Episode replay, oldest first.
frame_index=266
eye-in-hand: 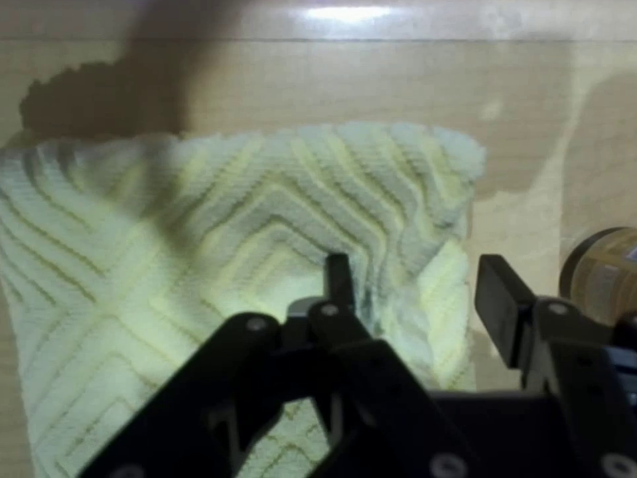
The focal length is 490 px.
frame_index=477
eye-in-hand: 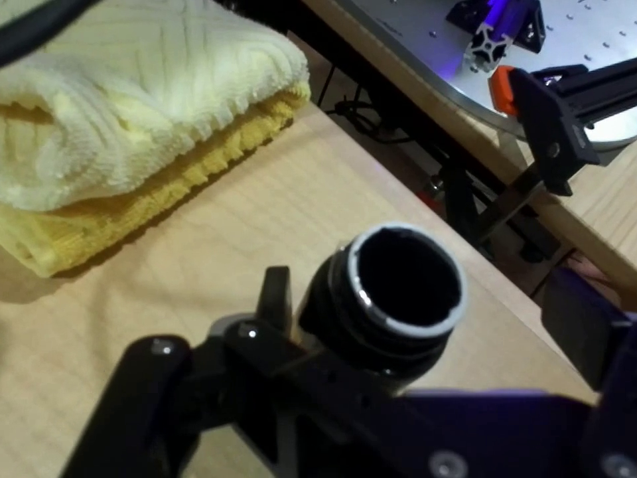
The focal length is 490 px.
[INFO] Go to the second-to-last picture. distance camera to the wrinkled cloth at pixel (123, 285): 15.9 centimetres
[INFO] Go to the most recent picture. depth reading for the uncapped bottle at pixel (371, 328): 13.2 centimetres
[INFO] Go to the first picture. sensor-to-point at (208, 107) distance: 18.9 centimetres
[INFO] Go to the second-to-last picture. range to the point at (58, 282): 15.8 centimetres
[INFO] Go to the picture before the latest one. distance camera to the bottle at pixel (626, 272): 15.8 centimetres
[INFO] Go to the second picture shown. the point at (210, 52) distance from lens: 21.1 centimetres
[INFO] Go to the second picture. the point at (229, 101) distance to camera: 21.1 centimetres
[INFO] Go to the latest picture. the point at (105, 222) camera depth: 19.1 centimetres
